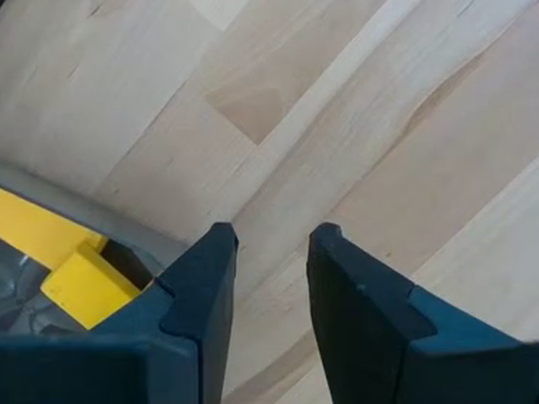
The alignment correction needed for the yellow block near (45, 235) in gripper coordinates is 96 mm left and 49 mm down.
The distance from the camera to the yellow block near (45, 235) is 220 mm.
